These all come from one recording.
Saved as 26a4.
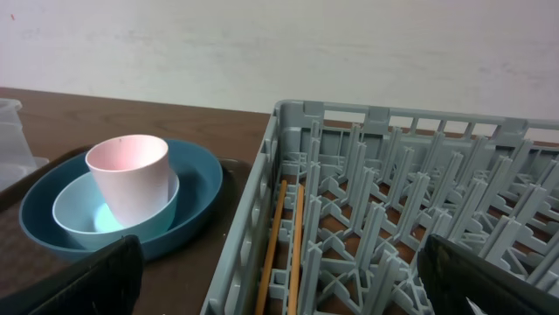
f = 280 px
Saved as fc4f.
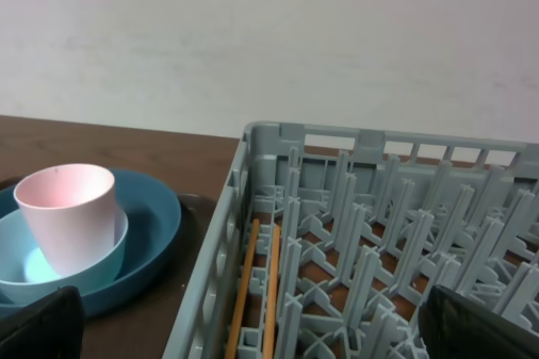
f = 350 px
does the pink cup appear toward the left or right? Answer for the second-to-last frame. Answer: Left
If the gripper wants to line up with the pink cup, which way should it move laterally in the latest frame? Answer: Left
